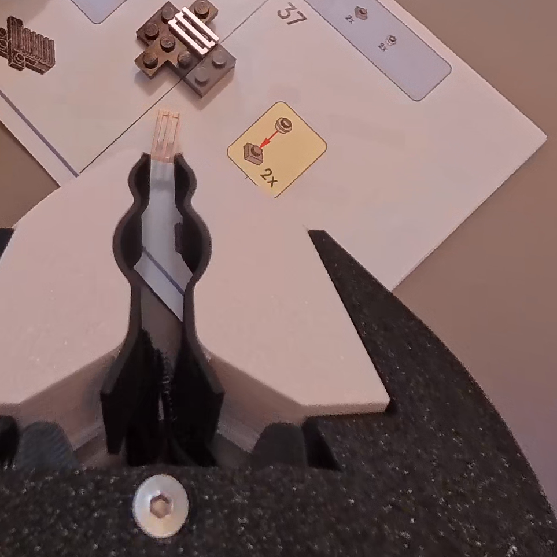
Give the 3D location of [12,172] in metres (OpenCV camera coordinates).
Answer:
(-0.090, -0.035, 0.139)

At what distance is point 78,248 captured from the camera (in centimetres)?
8.4

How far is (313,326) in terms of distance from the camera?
0.082 meters

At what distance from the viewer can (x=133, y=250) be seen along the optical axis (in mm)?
102

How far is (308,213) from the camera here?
0.513 ft

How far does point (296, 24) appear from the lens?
15.1cm

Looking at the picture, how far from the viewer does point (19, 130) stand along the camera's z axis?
138 millimetres

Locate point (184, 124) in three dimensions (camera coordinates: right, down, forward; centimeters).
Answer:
(-3.2, -5.2, 14.7)

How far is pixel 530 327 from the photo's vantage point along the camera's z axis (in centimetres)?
17.0

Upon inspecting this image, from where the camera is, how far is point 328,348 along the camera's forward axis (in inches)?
3.14

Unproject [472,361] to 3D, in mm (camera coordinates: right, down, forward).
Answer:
(55, 22, 168)

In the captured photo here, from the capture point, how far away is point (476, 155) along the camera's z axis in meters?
0.164
